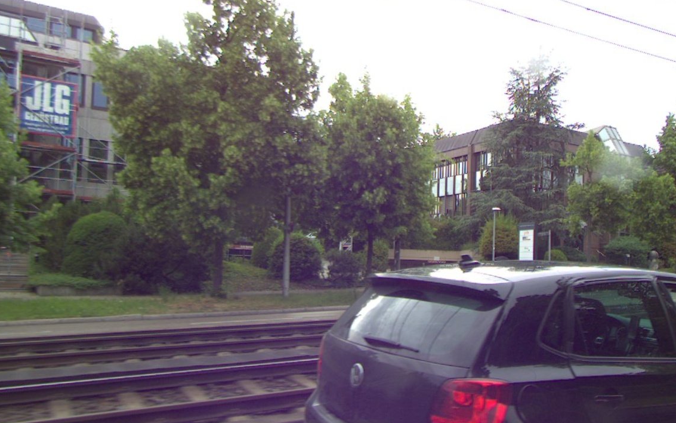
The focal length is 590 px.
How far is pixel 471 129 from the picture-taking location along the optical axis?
2065 inches

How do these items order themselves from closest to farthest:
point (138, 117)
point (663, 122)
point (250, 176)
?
point (138, 117) → point (250, 176) → point (663, 122)

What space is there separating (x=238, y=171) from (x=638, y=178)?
23.8m

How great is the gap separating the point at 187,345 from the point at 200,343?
19 centimetres

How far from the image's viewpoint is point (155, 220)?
64.2 feet

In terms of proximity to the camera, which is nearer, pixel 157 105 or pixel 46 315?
pixel 46 315

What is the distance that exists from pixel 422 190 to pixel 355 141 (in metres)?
3.23

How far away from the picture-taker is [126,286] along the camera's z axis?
2223 centimetres

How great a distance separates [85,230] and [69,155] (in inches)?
366

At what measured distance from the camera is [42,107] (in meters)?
27.8

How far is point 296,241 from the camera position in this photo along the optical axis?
2800cm

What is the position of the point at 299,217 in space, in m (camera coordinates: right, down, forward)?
(-1.55, 0.25, 23.53)

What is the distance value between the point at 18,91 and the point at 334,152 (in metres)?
15.1

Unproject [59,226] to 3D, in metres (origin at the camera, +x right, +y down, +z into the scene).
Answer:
(-11.44, 0.60, 24.36)

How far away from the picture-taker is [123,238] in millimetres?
22624

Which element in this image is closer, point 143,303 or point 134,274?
point 143,303

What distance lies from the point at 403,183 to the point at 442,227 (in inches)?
1090

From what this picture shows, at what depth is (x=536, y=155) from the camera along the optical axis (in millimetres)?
43148

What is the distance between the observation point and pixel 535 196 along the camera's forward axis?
42558 millimetres

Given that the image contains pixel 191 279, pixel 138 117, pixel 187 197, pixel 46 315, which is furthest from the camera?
pixel 191 279

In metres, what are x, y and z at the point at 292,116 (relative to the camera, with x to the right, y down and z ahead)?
(-1.46, -2.92, 19.25)

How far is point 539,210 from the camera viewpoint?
4158 centimetres

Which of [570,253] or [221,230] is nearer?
[221,230]
